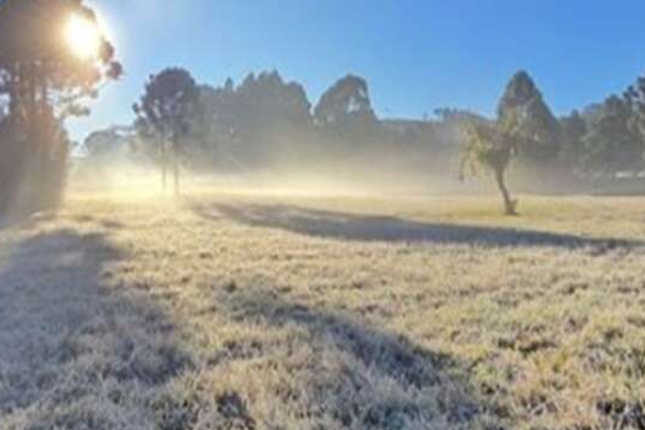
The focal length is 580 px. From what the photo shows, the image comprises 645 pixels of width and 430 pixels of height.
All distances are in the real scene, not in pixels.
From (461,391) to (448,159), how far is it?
69.2m

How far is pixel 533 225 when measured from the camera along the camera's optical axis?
52.4ft

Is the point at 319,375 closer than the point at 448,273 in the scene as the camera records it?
Yes

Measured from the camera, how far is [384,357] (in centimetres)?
434

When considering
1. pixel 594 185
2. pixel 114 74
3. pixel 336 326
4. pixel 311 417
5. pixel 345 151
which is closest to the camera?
pixel 311 417

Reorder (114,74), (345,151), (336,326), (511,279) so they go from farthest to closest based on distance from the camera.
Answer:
(345,151)
(114,74)
(511,279)
(336,326)

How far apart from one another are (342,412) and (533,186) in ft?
167

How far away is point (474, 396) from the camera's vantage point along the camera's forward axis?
350cm

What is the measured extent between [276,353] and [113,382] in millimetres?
1173

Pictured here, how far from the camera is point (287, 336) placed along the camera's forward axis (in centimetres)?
488

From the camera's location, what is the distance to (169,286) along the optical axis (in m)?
7.39

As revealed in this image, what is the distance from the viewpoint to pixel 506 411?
326 cm

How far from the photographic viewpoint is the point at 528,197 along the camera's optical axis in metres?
33.2

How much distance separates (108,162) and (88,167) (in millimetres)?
4129

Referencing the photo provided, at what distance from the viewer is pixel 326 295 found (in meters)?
6.64

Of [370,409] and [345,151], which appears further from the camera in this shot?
[345,151]

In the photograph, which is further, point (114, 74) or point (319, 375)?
point (114, 74)

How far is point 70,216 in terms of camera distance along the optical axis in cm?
2236

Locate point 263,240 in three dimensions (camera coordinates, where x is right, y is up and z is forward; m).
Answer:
(-1.34, -0.58, 13.51)

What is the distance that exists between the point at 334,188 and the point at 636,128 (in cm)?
2781

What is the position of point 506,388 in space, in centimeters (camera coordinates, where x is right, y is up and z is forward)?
(114, -107, 358)

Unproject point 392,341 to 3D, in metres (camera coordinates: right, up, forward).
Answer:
(0.58, -1.03, 4.74)

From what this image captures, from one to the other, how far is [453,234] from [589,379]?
10.7m
